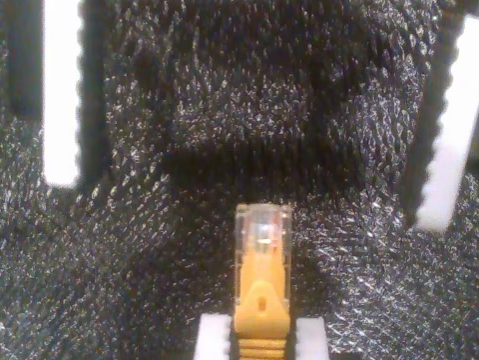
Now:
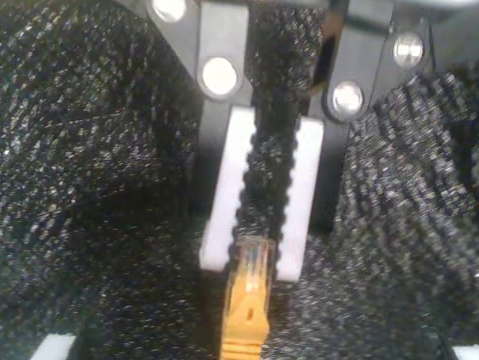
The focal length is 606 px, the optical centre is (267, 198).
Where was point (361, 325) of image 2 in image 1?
[455, 290]
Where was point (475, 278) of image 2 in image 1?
out of view
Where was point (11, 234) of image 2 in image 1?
[57, 210]
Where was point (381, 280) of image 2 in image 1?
[477, 236]
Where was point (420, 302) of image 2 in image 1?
out of view
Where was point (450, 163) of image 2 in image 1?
out of view
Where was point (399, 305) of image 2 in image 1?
out of view
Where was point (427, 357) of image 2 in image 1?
out of view
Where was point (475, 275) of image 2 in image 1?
out of view
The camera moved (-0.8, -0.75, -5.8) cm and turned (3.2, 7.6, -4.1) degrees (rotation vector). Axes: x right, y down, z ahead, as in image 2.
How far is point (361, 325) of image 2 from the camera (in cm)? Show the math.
Match in image 1: (455, 290)
Lens distortion: small
With the camera's turn undone = (455, 290) rotated by (-3.2, -7.6, 4.1) degrees = (363, 332)
Disparity in y = 332 - 325 = 7 px, too small to triangulate
Depth by eye ≈ 45.6 cm
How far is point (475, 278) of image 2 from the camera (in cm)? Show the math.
Match in image 1: out of view, so can't triangulate
Depth by eye ≈ 47.3 cm
